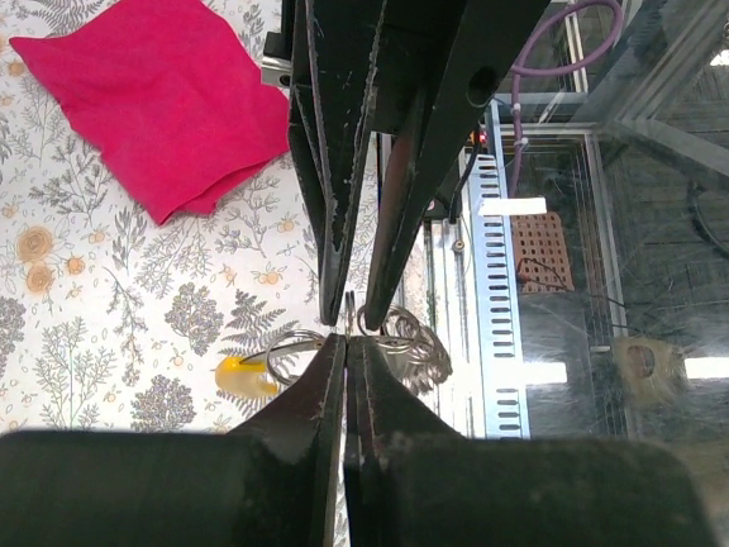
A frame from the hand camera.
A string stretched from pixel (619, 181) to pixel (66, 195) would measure 595 millimetres.
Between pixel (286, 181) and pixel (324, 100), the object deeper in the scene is pixel (286, 181).
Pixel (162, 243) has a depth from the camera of 510 millimetres.
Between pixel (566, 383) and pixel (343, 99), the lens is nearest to pixel (343, 99).
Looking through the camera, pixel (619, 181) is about 521 millimetres away.
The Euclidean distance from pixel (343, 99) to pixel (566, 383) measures 414 millimetres.
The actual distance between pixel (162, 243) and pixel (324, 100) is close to 433 millimetres.
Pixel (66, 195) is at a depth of 529 millimetres.
